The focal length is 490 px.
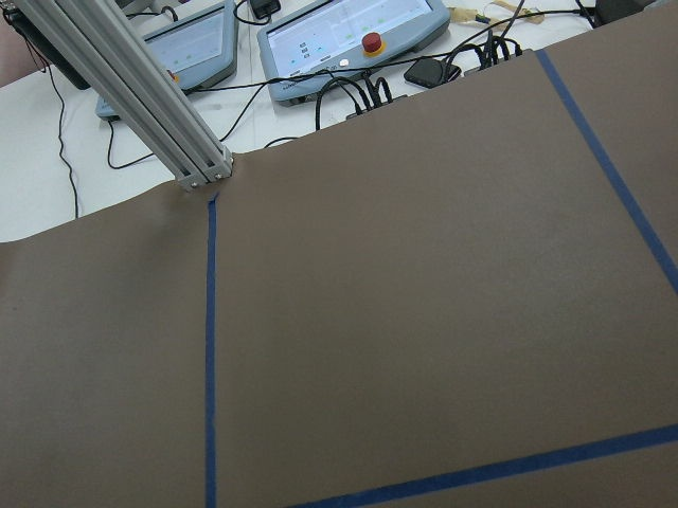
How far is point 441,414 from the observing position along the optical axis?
1.229ft

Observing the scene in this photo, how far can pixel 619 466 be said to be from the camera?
32.1 cm

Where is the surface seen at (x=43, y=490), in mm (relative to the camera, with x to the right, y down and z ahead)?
(-278, 223, 456)

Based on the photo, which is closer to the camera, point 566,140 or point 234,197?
point 566,140

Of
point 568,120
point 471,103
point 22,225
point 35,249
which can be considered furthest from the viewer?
point 22,225

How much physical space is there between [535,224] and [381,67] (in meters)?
0.420

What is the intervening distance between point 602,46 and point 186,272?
0.502 meters

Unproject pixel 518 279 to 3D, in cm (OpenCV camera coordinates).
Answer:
(14.9, 2.3, 40.9)

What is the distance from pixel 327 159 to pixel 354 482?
0.337 meters

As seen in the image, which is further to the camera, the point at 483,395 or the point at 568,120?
the point at 568,120

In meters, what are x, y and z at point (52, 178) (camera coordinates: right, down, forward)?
(-0.548, -0.141, 0.930)

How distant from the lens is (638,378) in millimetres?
343

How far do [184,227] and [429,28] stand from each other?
1.530 feet

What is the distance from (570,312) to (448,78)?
431 mm

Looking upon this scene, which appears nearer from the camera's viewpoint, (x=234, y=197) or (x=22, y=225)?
(x=234, y=197)

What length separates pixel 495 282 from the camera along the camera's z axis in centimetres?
41.5

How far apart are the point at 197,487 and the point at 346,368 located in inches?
6.24

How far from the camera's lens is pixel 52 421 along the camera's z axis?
496 mm

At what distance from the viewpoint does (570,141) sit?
46.1 centimetres

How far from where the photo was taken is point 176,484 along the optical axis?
417mm

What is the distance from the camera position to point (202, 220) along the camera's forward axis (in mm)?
573

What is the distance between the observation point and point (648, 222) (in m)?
0.397

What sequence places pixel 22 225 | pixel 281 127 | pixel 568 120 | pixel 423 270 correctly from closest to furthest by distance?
pixel 423 270, pixel 568 120, pixel 281 127, pixel 22 225
